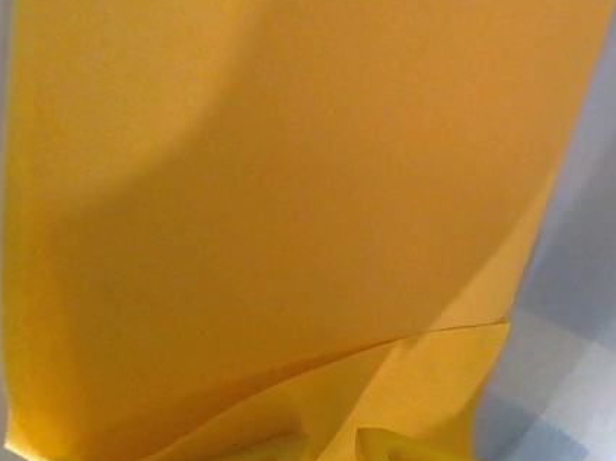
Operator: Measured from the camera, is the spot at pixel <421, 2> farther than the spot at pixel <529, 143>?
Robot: No.
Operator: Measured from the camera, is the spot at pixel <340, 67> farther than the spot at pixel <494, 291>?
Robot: No.
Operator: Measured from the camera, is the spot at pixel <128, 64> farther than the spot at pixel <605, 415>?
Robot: No.
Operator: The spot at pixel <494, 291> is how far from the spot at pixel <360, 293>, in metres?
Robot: About 0.038 m.
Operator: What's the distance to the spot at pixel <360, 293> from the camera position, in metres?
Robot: About 0.088 m.
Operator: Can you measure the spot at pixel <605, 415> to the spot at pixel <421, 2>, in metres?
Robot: About 0.187 m.
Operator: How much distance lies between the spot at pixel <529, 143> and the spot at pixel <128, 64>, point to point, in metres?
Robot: About 0.075 m.
